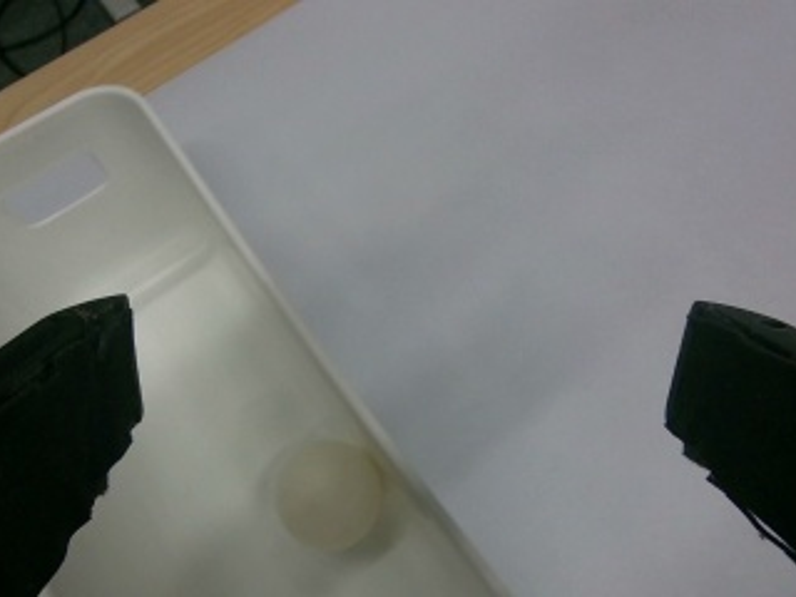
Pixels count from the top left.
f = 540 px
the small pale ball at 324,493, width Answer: about 42mm
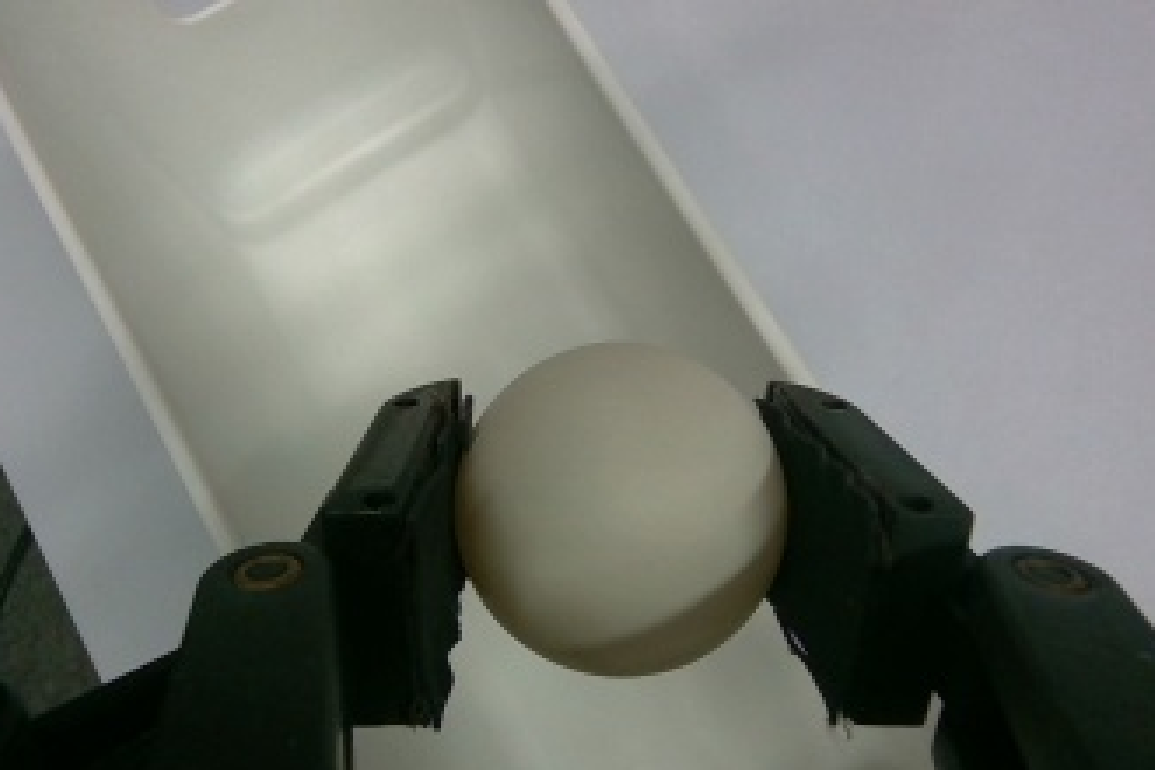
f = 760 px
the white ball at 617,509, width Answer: about 40mm
